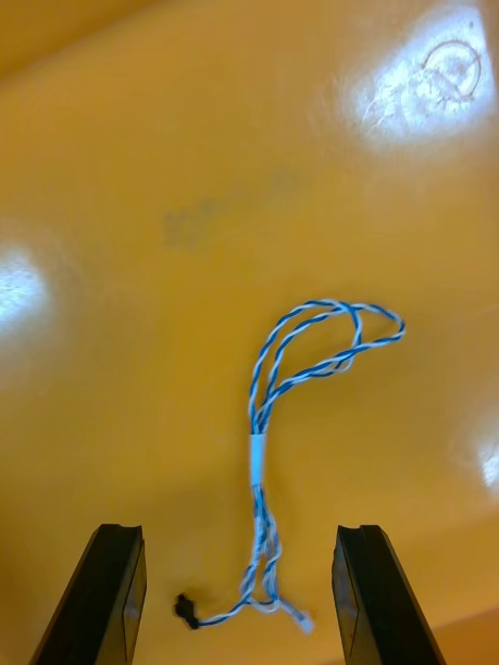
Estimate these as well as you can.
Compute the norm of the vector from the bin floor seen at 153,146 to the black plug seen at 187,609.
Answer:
188 mm.
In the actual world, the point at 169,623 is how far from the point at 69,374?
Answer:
122 mm.
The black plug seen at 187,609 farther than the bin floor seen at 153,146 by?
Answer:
45 mm.
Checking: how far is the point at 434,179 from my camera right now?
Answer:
146 mm.
